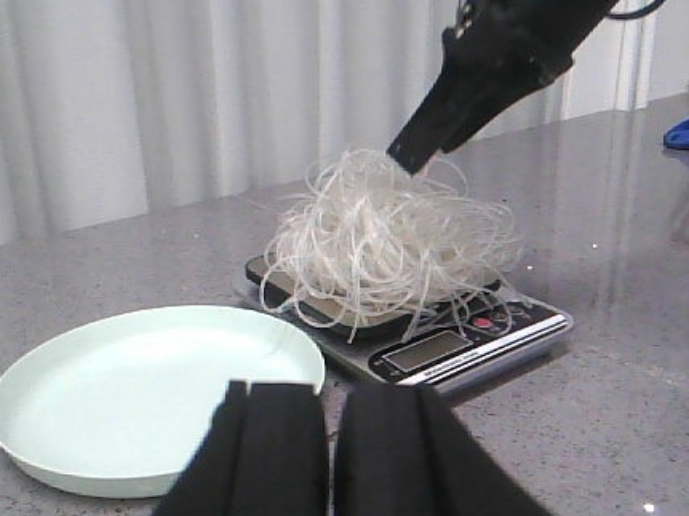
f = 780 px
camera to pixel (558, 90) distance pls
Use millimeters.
1166 millimeters.
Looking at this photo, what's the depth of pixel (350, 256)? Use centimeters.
Close to 47.4 centimeters.
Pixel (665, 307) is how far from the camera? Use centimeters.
56.7 centimeters or so.
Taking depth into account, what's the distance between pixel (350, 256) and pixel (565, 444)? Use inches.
Roughly 6.3 inches.
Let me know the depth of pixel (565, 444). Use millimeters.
Looks like 411 millimeters.
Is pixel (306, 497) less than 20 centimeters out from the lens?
Yes
